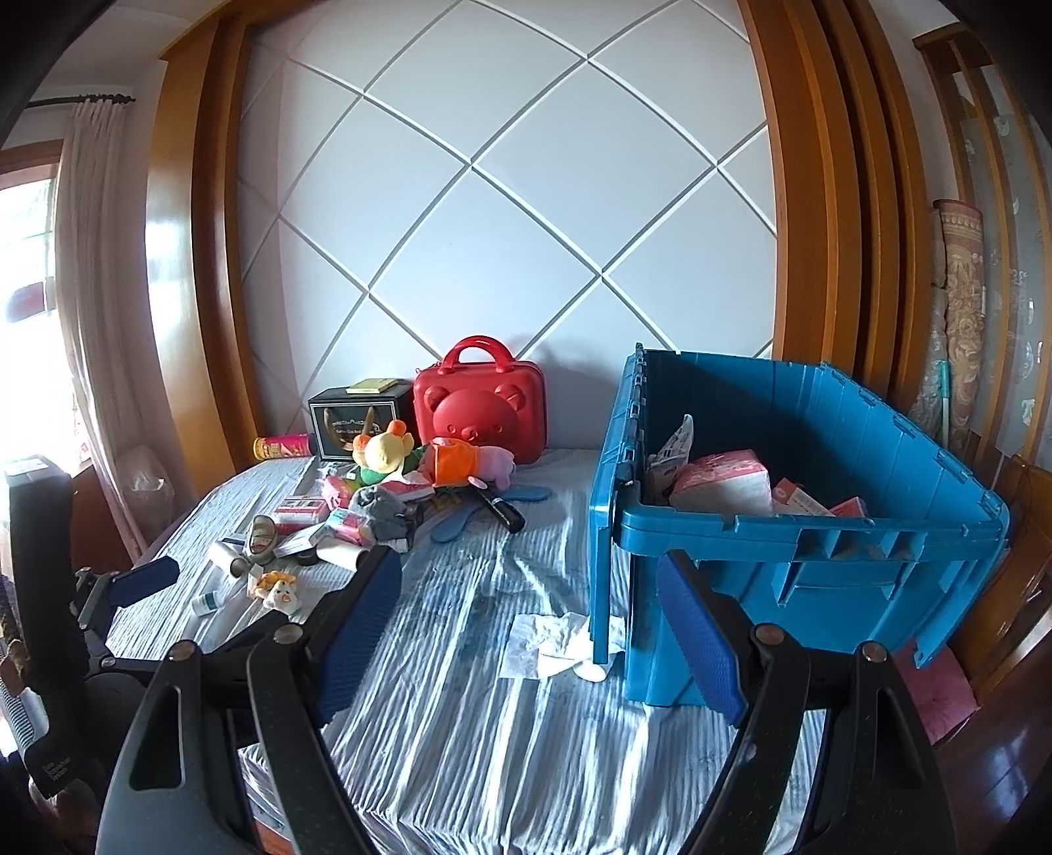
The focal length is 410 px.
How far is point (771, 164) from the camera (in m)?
0.676
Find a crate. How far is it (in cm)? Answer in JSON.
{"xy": [816, 559], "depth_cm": 22.0}
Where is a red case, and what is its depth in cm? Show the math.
Pixel: (494, 402)
Edge pixels: (414, 380), (545, 409)
Apparent size = sqrt((545 - 414)^2 + (409 - 380)^2) = 134 px
True size: about 29.9 cm
Distance from the camera = focal length * true size / apparent size = 410 * 29.9 / 134 = 91.5 cm
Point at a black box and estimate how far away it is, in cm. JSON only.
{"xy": [337, 414], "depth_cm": 94.8}
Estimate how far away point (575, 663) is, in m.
0.420
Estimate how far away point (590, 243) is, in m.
0.843
